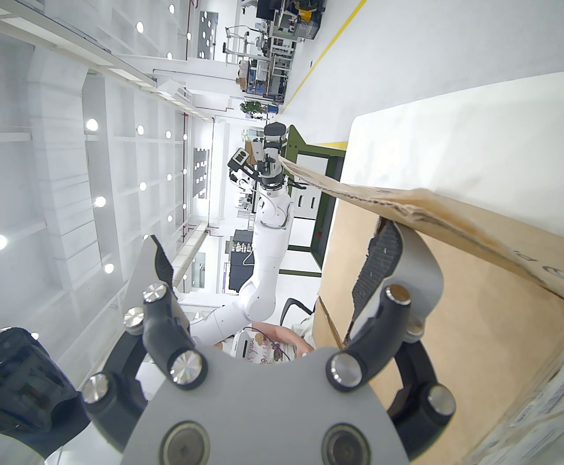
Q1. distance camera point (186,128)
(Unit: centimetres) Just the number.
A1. 698.7

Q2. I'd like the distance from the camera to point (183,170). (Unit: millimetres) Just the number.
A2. 7197

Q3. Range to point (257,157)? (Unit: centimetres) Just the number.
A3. 47.6

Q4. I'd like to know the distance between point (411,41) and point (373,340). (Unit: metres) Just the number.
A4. 1.692

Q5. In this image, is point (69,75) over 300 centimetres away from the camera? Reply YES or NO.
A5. YES

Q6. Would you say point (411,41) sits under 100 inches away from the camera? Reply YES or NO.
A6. YES

